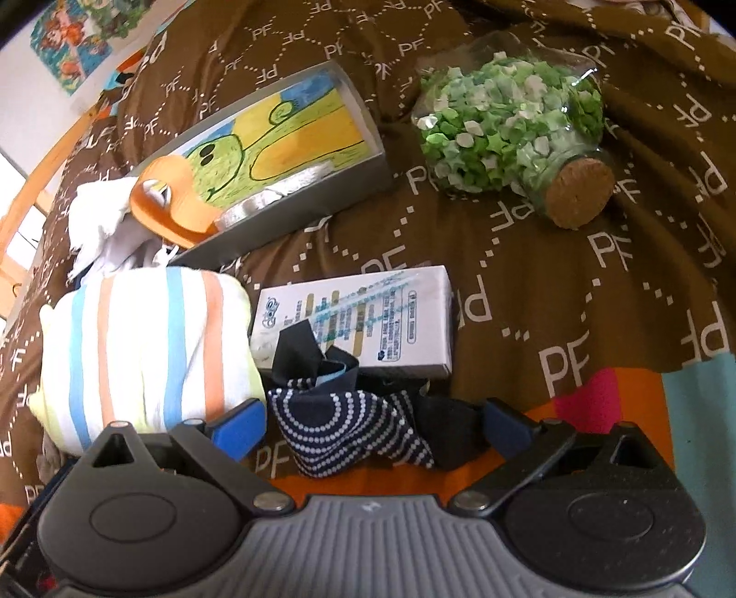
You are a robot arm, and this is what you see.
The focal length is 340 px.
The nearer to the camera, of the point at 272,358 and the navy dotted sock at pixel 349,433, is the navy dotted sock at pixel 349,433.
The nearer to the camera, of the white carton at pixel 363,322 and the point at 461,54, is the white carton at pixel 363,322.
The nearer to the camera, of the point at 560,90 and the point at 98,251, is the point at 560,90.
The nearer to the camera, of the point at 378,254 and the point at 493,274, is the point at 493,274.
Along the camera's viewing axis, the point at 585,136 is 13.7 cm out.
